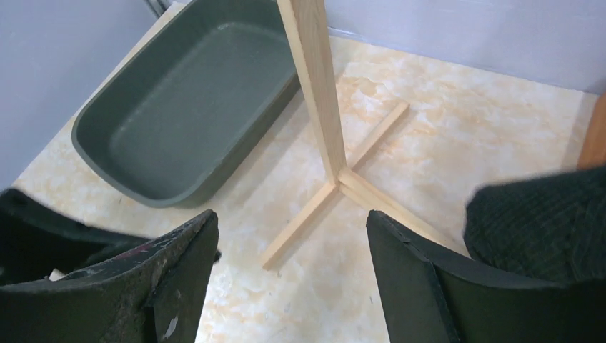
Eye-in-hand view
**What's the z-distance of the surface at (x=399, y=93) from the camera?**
0.428 m

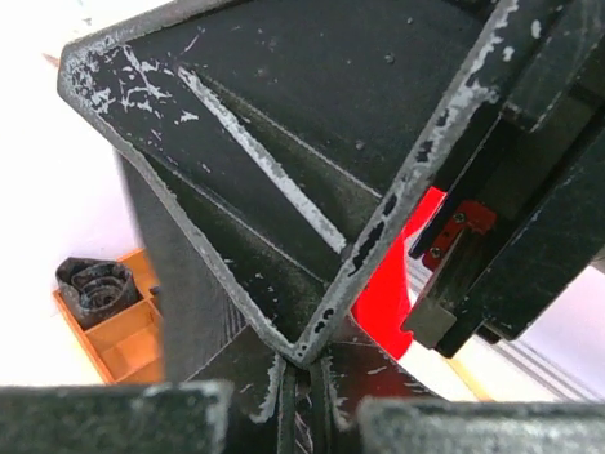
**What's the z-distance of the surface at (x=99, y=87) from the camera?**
0.103 m

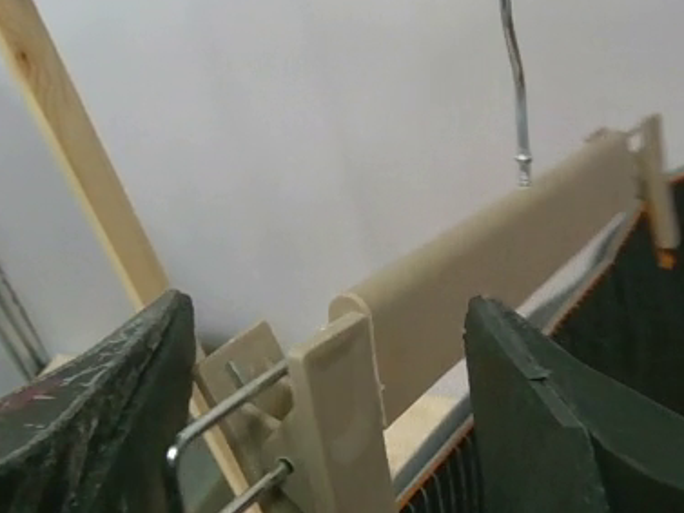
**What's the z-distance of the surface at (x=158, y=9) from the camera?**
0.676 m

